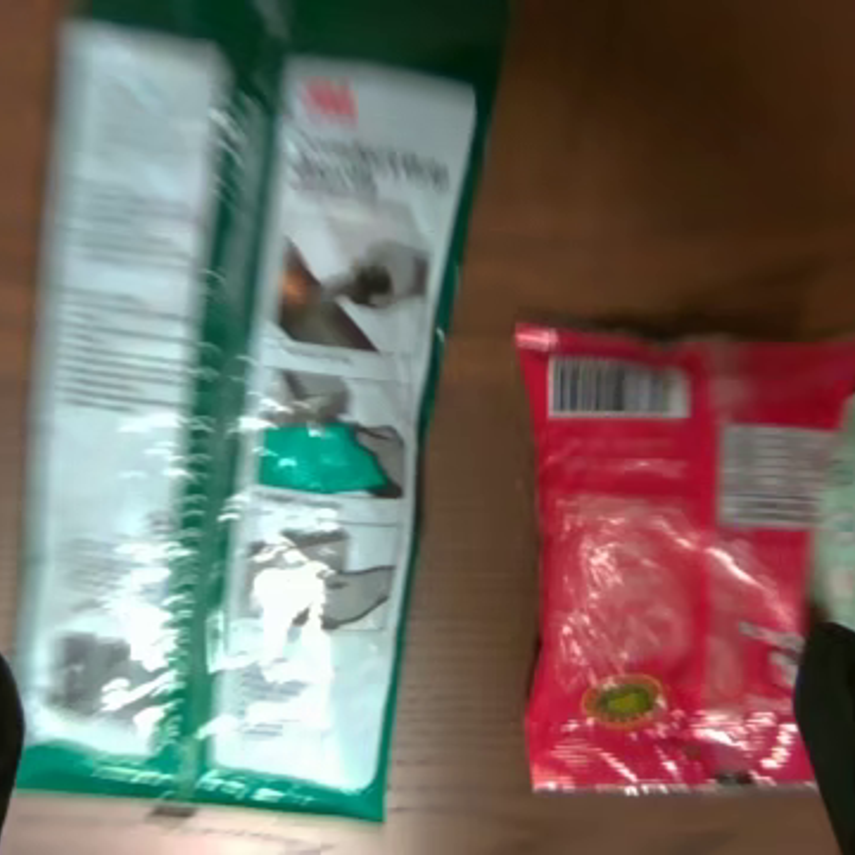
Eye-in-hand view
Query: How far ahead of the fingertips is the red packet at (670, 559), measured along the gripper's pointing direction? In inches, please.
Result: 5.3 inches.
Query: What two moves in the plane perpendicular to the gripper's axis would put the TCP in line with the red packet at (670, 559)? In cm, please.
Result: Right by 8.9 centimeters, down by 7.0 centimeters.
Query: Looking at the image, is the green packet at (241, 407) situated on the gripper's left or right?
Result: Left.
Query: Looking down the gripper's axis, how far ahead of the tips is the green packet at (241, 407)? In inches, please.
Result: 6.1 inches.
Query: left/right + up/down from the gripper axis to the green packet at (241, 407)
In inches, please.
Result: Left by 1.9 inches, down by 1.0 inches.
